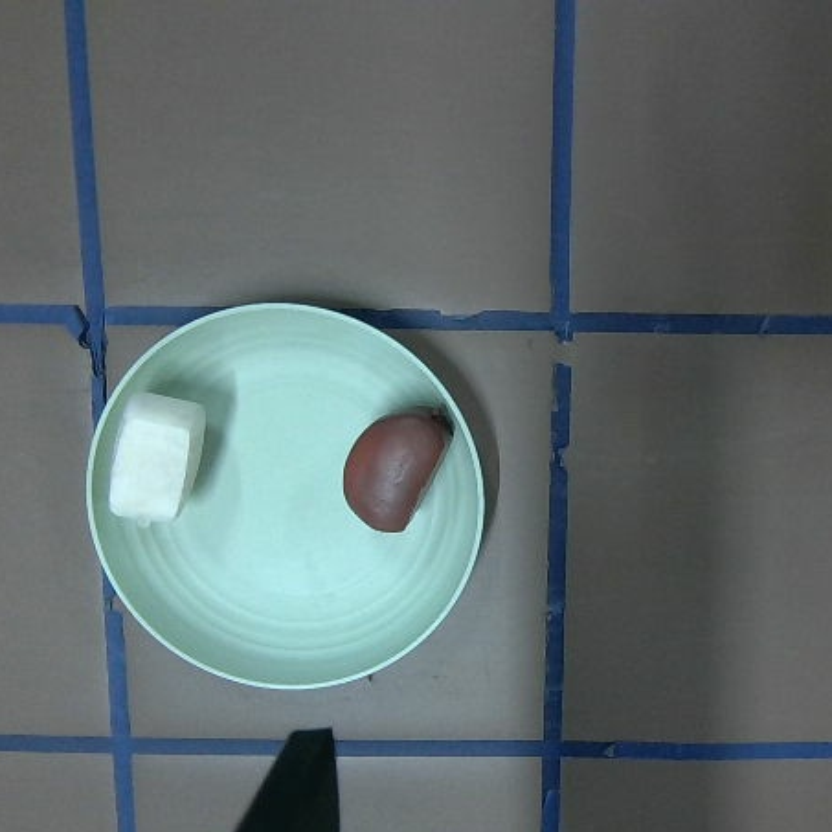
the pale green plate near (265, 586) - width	20 cm.
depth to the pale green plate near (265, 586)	46 cm.
